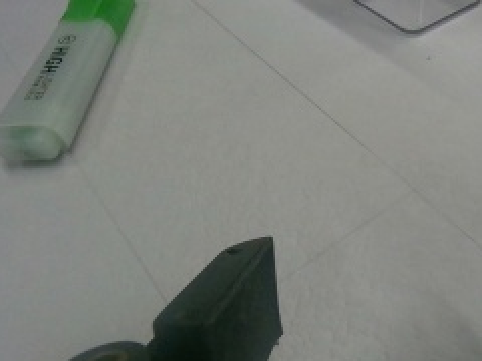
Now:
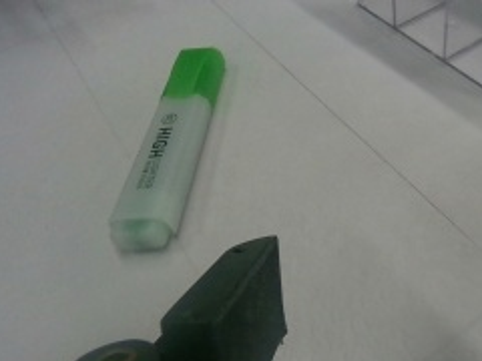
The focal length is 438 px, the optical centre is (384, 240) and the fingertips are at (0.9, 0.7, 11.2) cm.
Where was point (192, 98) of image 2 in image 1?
[94, 22]
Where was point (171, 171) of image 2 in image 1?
[66, 86]
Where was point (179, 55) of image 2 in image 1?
out of view
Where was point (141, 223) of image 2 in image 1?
[28, 131]
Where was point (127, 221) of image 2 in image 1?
[12, 129]
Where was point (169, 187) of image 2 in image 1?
[63, 101]
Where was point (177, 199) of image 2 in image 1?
[72, 114]
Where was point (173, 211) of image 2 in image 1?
[67, 125]
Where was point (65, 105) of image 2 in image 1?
out of view
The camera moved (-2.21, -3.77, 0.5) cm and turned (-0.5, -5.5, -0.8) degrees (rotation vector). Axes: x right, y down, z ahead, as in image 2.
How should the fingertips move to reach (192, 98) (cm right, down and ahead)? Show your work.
Same point in image 1: (94, 22)
Lens distortion: small
Without the rotation = (94, 22) rotated by (0.5, 5.5, 0.8) degrees = (153, 26)
Parallax in y = 26 - 98 = -72 px
Pixels from centre = 26 - 240 = -214 px
Depth = (focal length · move down - pixels from centre · move ahead) / parallax = (438 · (-3.77) - (-214) · 0.5) / (-72) = (-1651.26 - (-107)) / (-72) = -1544.26 / (-72) = 21.4 cm
Right of the camera = (x - centre x) · depth / focal length = (192 - 384) · 21.4 / 438 = -9.4 cm
Down from the camera = (y - centre y) · depth / focal length = (98 - 240) · 21.4 / 438 = -6.9 cm
From the fingertips = (right, down, depth) - fingertips = (-9.4, -6.9, 21.4) - (0.9, 0.7, 11.2) = (-10.3, -7.6, 10.2) cm
Would closing now pinch that exact spot? no
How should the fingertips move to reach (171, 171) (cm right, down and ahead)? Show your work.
Same point in image 1: (66, 86)
Lens distortion: small
Without the rotation = (66, 86) rotated by (0.5, 5.5, 0.8) degrees = (127, 87)
Parallax in y = 87 - 171 = -84 px
Pixels from centre = 87 - 240 = -153 px
Depth = (focal length · move down - pixels from centre · move ahead) / parallax = (438 · (-3.77) - (-153) · 0.5) / (-84) = (-1651.26 - (-76.5)) / (-84) = -1574.76 / (-84) = 18.7 cm
Right of the camera = (x - centre x) · depth / focal length = (171 - 384) · 18.7 / 438 = -9.1 cm
Down from the camera = (y - centre y) · depth / focal length = (171 - 240) · 18.7 / 438 = -2.9 cm
From the fingertips = (right, down, depth) - fingertips = (-9.1, -2.9, 18.7) - (0.9, 0.7, 11.2) = (-10.0, -3.6, 7.5) cm
Would closing now pinch that exact spot? no
